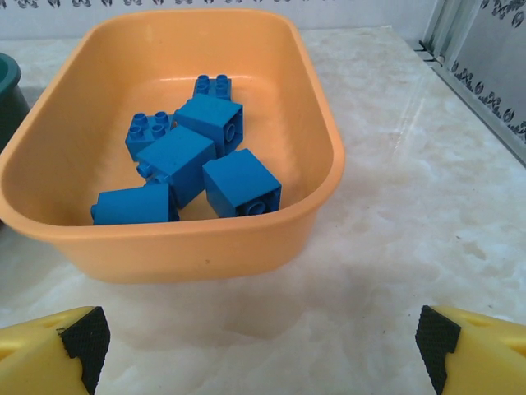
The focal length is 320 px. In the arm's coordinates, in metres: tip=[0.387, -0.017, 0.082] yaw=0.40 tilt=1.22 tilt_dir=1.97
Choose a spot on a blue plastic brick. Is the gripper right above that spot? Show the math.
Blue plastic brick: pixel (242, 188)
Where the gripper would land: (266, 389)
Offset right in the image ≈ -0.012 m
Offset up in the image ≈ 0.092 m
Image right, in the arm's axes = (cos(yaw), sin(yaw)) = (cos(0.40), sin(0.40)) = (0.921, 0.389)
Image up, in the arm's axes = (-sin(yaw), cos(yaw)) = (-0.389, 0.921)
Move = offset right × image right + offset up × image up = -0.012 × (0.921, 0.389) + 0.092 × (-0.389, 0.921) = (-0.047, 0.080) m
Goal = tip + move = (0.387, -0.017) + (-0.047, 0.080) = (0.340, 0.063) m
Distance to move = √((-0.047)² + 0.080²) = 0.093 m
Lined up (within 0.02 m)? 0.093 ≥ 0.02, so no
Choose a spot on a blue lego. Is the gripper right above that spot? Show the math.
Blue lego: pixel (174, 160)
Where the gripper would land: (266, 389)
Offset right in the image ≈ -0.053 m
Offset up in the image ≈ 0.115 m
Image right, in the arm's axes = (cos(yaw), sin(yaw)) = (cos(0.40), sin(0.40)) = (0.921, 0.389)
Image up, in the arm's axes = (-sin(yaw), cos(yaw)) = (-0.389, 0.921)
Move = offset right × image right + offset up × image up = -0.053 × (0.921, 0.389) + 0.115 × (-0.389, 0.921) = (-0.094, 0.085) m
Goal = tip + move = (0.387, -0.017) + (-0.094, 0.085) = (0.293, 0.068) m
Distance to move = √((-0.094)² + 0.085²) = 0.127 m
Lined up (within 0.02 m)? 0.127 ≥ 0.02, so no
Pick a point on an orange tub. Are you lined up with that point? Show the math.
Orange tub: pixel (137, 63)
Where the gripper would land: (266, 389)
Offset right in the image ≈ -0.113 m
Offset up in the image ≈ 0.254 m
Image right, in the arm's axes = (cos(yaw), sin(yaw)) = (cos(0.40), sin(0.40)) = (0.921, 0.389)
Image up, in the arm's axes = (-sin(yaw), cos(yaw)) = (-0.389, 0.921)
Move = offset right × image right + offset up × image up = -0.113 × (0.921, 0.389) + 0.254 × (-0.389, 0.921) = (-0.203, 0.190) m
Goal = tip + move = (0.387, -0.017) + (-0.203, 0.190) = (0.184, 0.173) m
Distance to move = √((-0.203)² + 0.190²) = 0.278 m
Lined up (within 0.02 m)? 0.278 ≥ 0.02, so no
